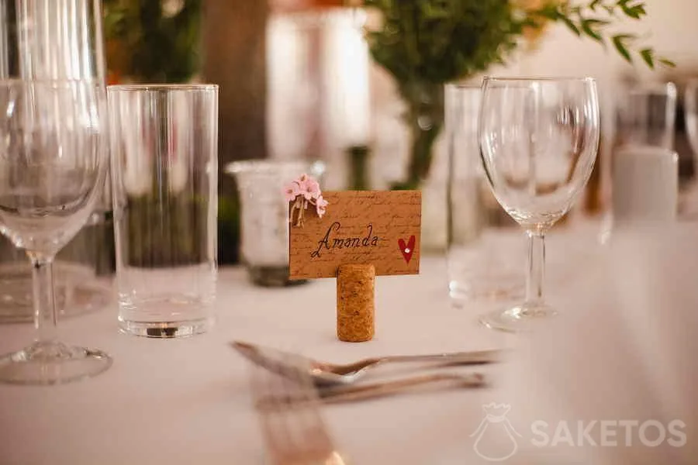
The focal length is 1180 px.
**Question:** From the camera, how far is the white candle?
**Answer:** The white candle lies at roughly 0.941 m from the camera.

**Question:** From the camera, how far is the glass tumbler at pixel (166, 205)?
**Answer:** The glass tumbler at pixel (166, 205) lies at roughly 0.757 m from the camera.

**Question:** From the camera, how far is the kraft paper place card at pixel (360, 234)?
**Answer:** The kraft paper place card at pixel (360, 234) lies at roughly 0.720 m from the camera.

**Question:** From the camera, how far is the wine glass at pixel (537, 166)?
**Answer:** The wine glass at pixel (537, 166) lies at roughly 0.762 m from the camera.

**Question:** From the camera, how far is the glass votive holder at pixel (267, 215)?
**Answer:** The glass votive holder at pixel (267, 215) lies at roughly 0.848 m from the camera.

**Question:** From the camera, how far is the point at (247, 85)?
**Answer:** The point at (247, 85) lies at roughly 1.054 m from the camera.

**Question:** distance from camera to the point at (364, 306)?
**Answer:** The point at (364, 306) is at a depth of 0.717 m.

